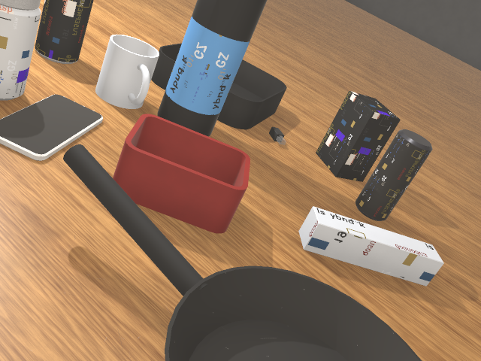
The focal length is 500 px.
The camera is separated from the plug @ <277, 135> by 84.8 centimetres.
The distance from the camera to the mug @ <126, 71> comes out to 70.0 centimetres.
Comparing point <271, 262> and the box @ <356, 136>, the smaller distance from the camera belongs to point <271, 262>.
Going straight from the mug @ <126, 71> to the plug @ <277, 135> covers 27.8 centimetres.
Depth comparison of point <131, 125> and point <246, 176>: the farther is point <131, 125>.
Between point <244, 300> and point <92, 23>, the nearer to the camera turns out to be point <244, 300>.
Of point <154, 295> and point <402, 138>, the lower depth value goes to point <154, 295>.
